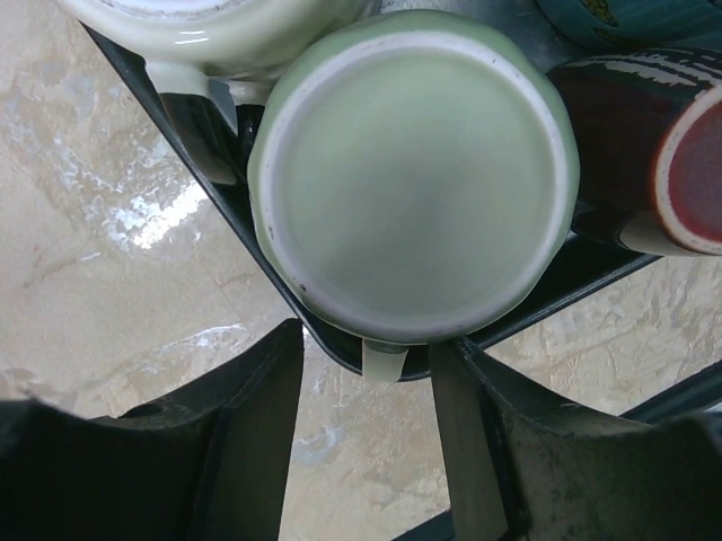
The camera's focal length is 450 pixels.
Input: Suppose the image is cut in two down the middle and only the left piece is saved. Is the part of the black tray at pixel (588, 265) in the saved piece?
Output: no
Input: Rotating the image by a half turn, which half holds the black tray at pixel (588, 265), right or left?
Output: left
